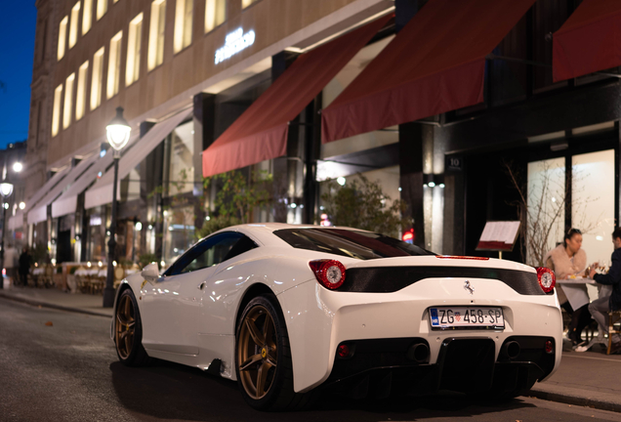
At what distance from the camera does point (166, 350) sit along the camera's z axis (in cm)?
655

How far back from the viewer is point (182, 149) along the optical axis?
25.3m

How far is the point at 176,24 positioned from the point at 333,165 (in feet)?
33.4

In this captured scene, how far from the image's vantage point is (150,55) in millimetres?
26812

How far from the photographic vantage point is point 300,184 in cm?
1839

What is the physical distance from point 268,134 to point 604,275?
7426 millimetres

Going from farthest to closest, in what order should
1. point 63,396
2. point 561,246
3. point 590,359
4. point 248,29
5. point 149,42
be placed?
point 149,42 → point 248,29 → point 561,246 → point 590,359 → point 63,396

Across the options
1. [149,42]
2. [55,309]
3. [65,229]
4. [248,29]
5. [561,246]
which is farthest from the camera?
[65,229]

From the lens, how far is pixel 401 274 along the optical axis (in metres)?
4.81

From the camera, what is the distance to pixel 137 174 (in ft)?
78.3

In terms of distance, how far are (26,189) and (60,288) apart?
70.9 ft

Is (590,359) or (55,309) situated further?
(55,309)

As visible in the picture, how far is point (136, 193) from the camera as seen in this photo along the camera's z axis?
24.5 meters

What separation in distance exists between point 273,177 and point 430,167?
5.61 meters

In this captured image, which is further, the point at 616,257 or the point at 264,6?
the point at 264,6

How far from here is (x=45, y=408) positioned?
17.1 feet

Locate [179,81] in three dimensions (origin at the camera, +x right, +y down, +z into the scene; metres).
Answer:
(-4.44, -4.38, 24.52)

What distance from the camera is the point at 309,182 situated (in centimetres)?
1831

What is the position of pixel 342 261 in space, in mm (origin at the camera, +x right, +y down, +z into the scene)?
(213, 337, 4855)

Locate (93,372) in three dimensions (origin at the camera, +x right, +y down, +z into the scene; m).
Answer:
(-2.09, 1.55, 6.96)

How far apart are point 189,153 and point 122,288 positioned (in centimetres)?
1730

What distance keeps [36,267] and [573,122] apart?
24.5 metres

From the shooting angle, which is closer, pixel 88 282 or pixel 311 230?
pixel 311 230
